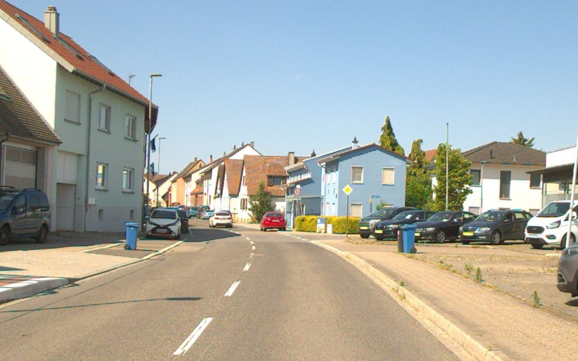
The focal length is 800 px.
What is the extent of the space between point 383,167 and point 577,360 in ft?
182

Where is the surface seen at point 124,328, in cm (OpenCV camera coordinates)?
(-211, 182, 1035)

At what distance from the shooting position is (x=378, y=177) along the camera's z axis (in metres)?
62.5

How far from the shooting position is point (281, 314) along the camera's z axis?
38.0 feet

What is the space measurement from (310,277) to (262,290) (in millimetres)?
3244

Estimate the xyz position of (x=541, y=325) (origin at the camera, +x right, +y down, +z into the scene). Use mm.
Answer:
(3102, 1703, 9593)

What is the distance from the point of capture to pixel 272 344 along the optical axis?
909 centimetres

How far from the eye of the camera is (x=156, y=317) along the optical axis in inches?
445

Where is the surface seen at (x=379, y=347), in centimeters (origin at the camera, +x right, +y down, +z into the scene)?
(101, 180, 888)

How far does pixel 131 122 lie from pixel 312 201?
1123 inches

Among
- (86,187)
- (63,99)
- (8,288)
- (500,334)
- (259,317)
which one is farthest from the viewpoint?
(86,187)

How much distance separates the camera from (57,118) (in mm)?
35629

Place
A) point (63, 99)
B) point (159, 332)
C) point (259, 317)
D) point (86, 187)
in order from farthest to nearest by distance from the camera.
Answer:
point (86, 187) > point (63, 99) > point (259, 317) > point (159, 332)

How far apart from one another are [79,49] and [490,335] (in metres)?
42.4

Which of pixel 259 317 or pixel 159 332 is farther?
pixel 259 317

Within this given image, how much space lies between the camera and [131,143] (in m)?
45.9

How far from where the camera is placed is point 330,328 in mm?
10276

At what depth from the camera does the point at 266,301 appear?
13473mm

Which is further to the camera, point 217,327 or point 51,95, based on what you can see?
point 51,95

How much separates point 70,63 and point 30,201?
1103 centimetres

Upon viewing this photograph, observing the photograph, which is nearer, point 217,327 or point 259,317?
point 217,327

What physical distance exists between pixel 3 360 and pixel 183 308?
436 centimetres

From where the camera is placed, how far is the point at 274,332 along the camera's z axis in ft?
32.8
